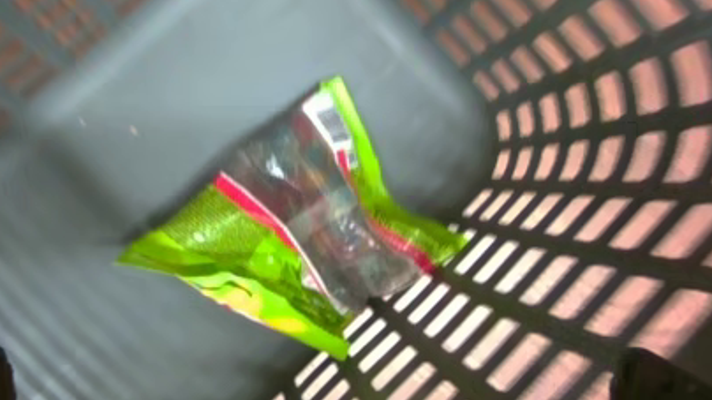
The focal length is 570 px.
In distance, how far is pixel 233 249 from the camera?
330 millimetres

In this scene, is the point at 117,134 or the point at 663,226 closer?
the point at 663,226

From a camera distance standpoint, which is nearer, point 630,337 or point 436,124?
point 630,337

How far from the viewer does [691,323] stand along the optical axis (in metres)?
0.181

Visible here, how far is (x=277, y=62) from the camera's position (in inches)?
14.14

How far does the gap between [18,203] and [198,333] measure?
0.136m

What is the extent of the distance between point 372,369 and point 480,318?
6.4 cm

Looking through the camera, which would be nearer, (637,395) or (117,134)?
(637,395)

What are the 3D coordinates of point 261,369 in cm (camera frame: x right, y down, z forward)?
(-6.0, 10.6, 35.9)

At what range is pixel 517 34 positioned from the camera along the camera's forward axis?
0.300m

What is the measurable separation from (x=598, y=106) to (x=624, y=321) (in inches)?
4.73

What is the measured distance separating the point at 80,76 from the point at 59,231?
9.6 centimetres

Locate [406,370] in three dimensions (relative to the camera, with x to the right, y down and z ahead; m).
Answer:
(0.022, 0.079, 0.271)

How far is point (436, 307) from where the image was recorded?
29.7 cm

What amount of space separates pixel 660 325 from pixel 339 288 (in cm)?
17.9

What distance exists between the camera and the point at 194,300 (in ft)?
1.162

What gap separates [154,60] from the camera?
0.343 metres

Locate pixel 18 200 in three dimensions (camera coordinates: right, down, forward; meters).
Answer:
(-0.206, 0.000, 0.331)

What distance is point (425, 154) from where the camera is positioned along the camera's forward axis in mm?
378

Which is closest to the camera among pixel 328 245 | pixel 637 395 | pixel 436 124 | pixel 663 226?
pixel 637 395

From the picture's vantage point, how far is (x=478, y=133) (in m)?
0.379

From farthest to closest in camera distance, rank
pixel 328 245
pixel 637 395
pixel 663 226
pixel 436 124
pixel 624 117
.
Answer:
pixel 436 124 > pixel 328 245 > pixel 624 117 > pixel 663 226 > pixel 637 395

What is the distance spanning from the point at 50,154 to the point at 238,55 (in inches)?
5.17
